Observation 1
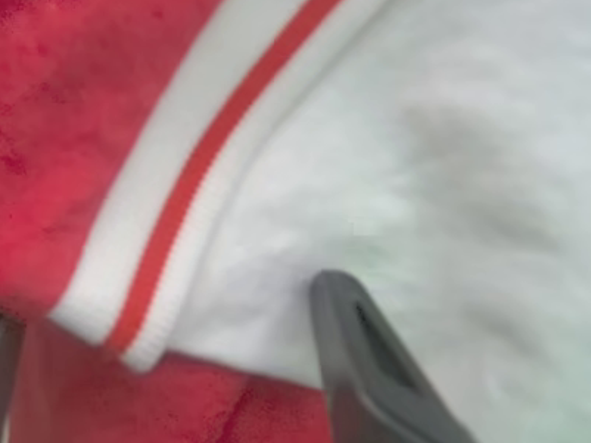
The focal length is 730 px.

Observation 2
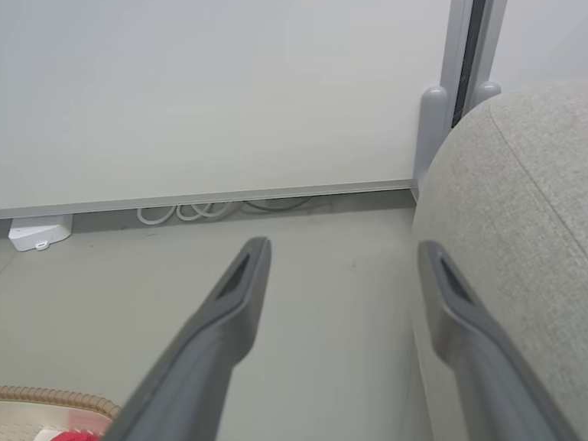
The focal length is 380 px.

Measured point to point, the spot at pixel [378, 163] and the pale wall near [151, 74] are 35.6 cm apart.
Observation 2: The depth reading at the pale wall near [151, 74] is 53.3 cm.
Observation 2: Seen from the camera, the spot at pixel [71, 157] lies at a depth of 62.1 cm.
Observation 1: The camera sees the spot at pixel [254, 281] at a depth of 9.9 cm.
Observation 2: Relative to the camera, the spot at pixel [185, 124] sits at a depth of 57.9 cm.
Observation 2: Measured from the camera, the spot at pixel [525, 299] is 16.3 cm away.
